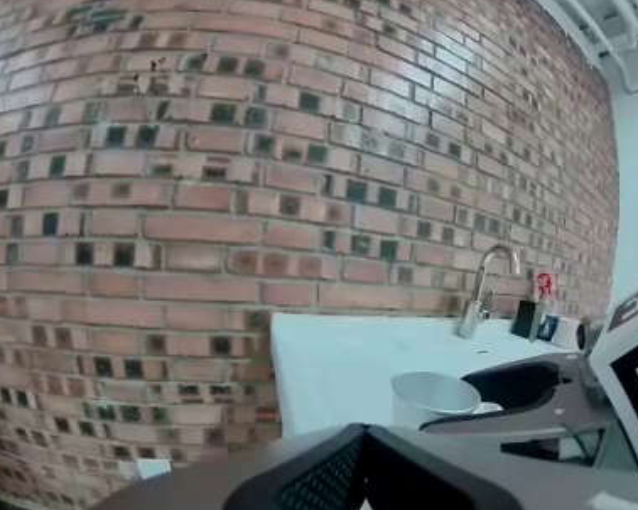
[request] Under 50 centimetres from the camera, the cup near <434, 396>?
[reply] Yes
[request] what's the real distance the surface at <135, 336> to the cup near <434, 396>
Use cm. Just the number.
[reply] 57.5
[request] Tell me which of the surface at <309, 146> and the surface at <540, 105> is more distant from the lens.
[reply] surface at <540, 105>
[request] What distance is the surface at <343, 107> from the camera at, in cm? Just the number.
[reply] 56.6
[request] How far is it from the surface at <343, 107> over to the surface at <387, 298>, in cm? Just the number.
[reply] 46.6
